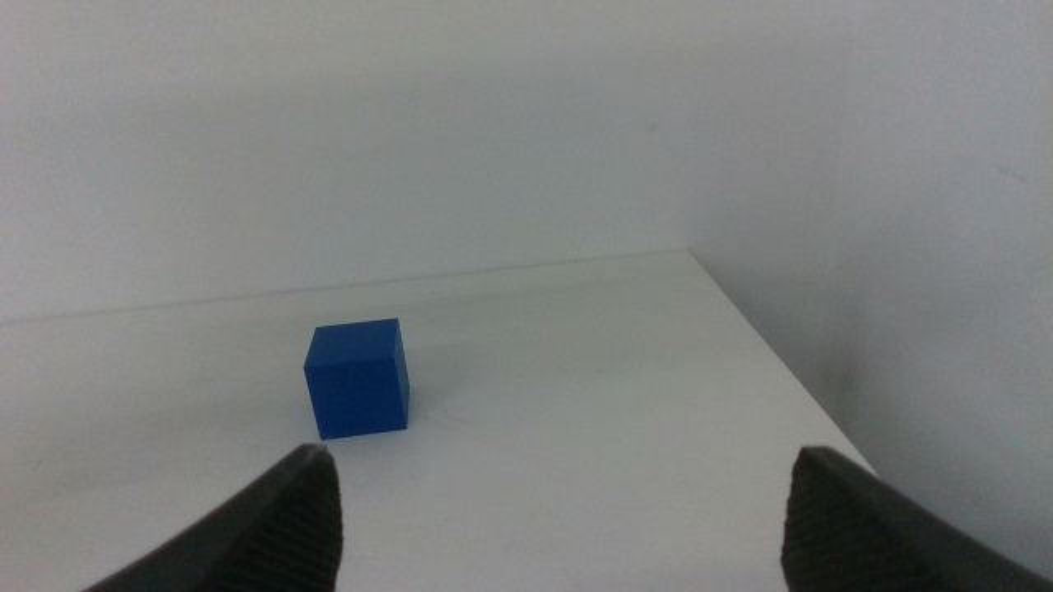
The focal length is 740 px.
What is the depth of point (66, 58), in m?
0.57
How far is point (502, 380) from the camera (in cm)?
49.7
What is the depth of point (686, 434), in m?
0.43
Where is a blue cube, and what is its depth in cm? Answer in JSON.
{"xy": [356, 375], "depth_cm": 43.2}
